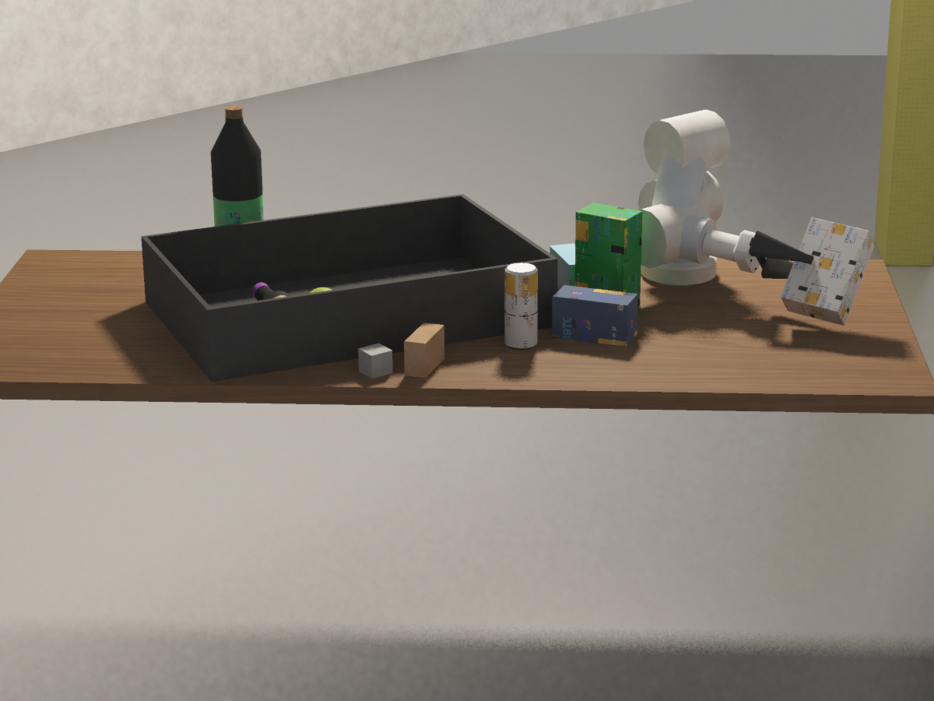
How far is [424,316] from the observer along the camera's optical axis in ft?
10.89

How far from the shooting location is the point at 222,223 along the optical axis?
3598 mm

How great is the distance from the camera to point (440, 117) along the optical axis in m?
7.08

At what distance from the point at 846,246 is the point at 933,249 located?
90.20 inches

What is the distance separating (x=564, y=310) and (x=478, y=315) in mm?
142

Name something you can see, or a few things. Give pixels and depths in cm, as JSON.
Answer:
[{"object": "block", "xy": [375, 361], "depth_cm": 321.0}]

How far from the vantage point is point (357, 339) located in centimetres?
328.6

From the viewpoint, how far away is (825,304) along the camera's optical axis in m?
3.33

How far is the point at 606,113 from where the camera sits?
7111mm

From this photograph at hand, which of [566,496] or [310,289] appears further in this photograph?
[566,496]

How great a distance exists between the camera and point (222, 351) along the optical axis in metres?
3.20

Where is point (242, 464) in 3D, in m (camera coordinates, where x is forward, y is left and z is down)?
(4.398, 0.483, 0.245)

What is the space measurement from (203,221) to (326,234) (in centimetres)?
241.9

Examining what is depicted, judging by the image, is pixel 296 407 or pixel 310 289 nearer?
pixel 310 289

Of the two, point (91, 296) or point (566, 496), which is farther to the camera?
point (566, 496)

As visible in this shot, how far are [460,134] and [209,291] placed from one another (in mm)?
3369

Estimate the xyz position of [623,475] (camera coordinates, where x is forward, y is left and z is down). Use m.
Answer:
(4.335, -0.331, 0.265)

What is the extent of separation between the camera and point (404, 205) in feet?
12.06
